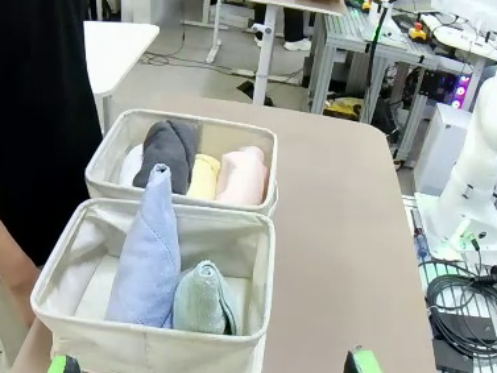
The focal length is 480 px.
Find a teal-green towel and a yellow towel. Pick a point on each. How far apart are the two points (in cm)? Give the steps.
Teal-green towel: pixel (204, 303), depth ~ 51.6 cm
Yellow towel: pixel (207, 168), depth ~ 82.7 cm
Gap in the image plane ~ 19.2 cm
Depth gap = 82.7 - 51.6 = 31.1 cm
Total distance = sqrt(gap in the image plane**2 + depth gap**2) = sqrt(19.2**2 + 31.1**2) = 36.5 cm
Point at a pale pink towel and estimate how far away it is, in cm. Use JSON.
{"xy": [243, 178], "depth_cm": 76.6}
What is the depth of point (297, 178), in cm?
95.0
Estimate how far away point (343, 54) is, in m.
2.78
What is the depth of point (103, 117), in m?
1.57
